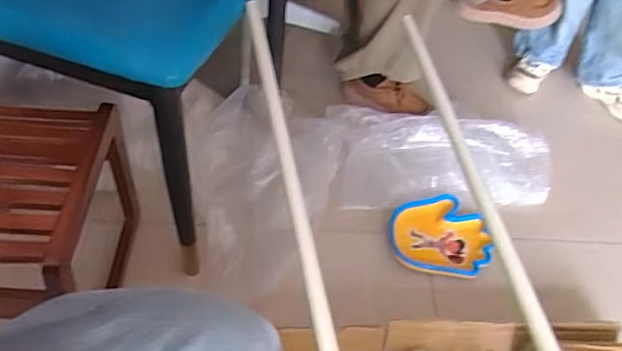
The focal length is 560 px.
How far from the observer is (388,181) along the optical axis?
1.074 meters

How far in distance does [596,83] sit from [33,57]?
1189mm

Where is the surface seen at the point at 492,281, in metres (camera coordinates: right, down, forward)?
(0.307, 0.179, 0.940)

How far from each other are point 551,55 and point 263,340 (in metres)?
1.146

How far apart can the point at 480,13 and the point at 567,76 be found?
0.373 m

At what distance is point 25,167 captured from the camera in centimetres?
66.8

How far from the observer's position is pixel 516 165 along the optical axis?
1.110 meters

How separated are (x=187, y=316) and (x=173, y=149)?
0.379 metres

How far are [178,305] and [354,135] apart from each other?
30.21 inches

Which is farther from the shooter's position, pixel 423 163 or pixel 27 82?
pixel 423 163

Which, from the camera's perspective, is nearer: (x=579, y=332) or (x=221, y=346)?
(x=221, y=346)

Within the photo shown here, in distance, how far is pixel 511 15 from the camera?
1.183 m

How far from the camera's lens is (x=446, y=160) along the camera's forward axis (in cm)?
109.7

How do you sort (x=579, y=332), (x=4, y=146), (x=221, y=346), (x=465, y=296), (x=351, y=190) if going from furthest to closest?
(x=351, y=190)
(x=465, y=296)
(x=579, y=332)
(x=4, y=146)
(x=221, y=346)

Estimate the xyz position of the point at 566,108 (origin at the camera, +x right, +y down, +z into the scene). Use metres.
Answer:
(0.647, -0.170, 1.403)

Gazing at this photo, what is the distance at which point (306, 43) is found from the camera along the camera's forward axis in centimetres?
138.1

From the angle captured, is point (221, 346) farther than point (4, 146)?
No

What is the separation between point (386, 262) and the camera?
0.986 meters

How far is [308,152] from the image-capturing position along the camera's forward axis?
1063 mm

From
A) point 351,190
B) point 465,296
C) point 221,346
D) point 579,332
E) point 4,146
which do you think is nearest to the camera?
point 221,346

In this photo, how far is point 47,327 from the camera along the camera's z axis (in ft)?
1.299

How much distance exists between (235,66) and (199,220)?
1.335 feet

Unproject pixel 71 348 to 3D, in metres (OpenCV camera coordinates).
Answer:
(-0.159, 0.114, 0.368)
